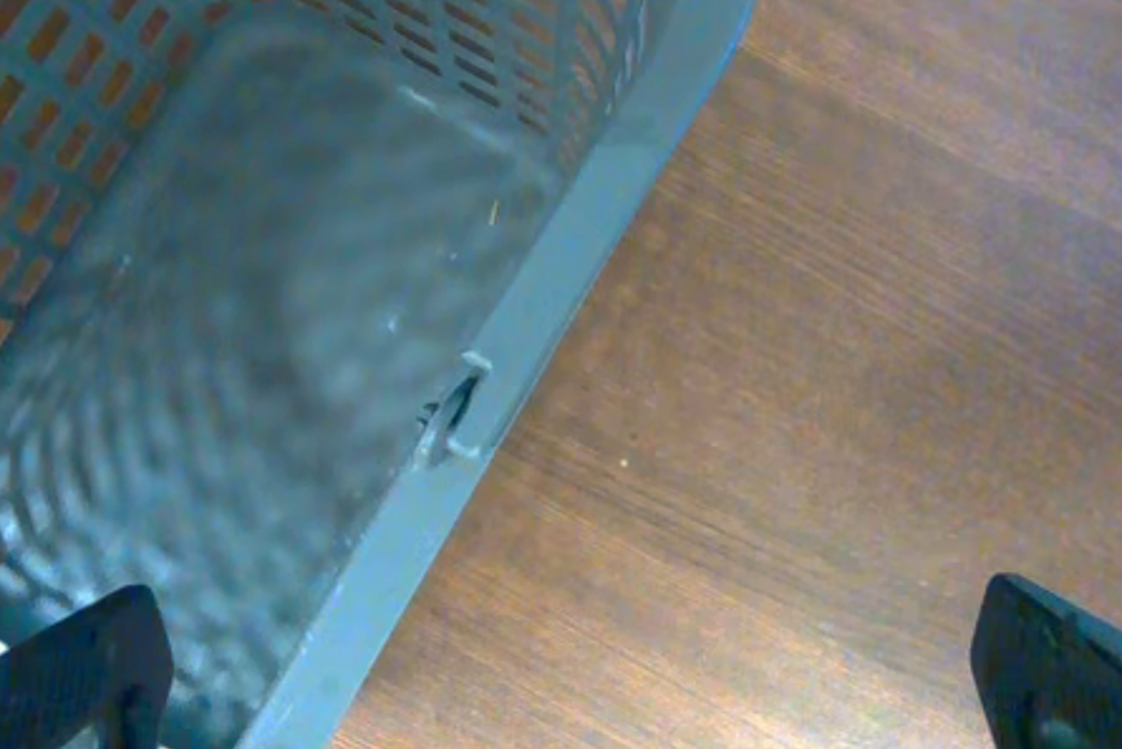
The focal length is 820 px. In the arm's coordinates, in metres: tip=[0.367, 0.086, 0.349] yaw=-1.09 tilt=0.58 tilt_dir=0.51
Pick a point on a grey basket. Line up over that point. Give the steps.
Grey basket: pixel (225, 137)
Spot straight below the gripper: (587, 481)
Error right in the picture ~ -0.201 m
Error up in the picture ~ 0.187 m
Picture right, in the arm's axes = (cos(yaw), sin(yaw)) = (cos(-1.09), sin(-1.09)) = (0.462, -0.887)
Picture up, in the arm's axes = (-sin(yaw), cos(yaw)) = (0.887, 0.462)
Move = error right * picture right + error up * picture up = -0.201 * (0.462, -0.887) + 0.187 * (0.887, 0.462) = (0.073, 0.265) m
Target = tip + move = (0.367, 0.086) + (0.073, 0.265) = (0.440, 0.351) m
Length of the move = sqrt(0.073**2 + 0.265**2) = 0.275 m
Lined up already (within 0.02 m)? 0.275 >= 0.02, so no
